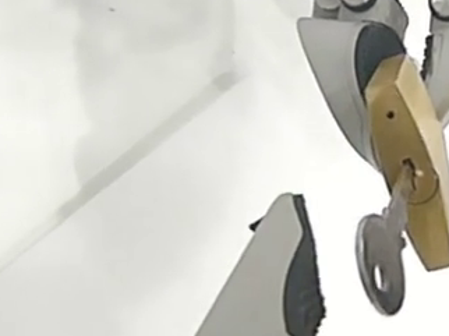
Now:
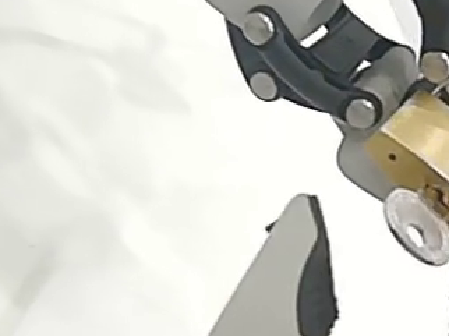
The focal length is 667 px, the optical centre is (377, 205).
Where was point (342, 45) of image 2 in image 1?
moved
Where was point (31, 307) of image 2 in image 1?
[210, 94]
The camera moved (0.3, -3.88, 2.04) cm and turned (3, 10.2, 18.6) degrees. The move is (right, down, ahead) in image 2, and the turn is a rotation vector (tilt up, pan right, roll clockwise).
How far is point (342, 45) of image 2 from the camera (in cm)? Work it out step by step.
Match in image 1: it moved, so can't triangulate
Depth by eye ~ 18.7 cm
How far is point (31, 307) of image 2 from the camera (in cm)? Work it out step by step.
Match in image 1: (210, 94)
Lens distortion: too large to triangulate
Depth by eye ~ 24.9 cm
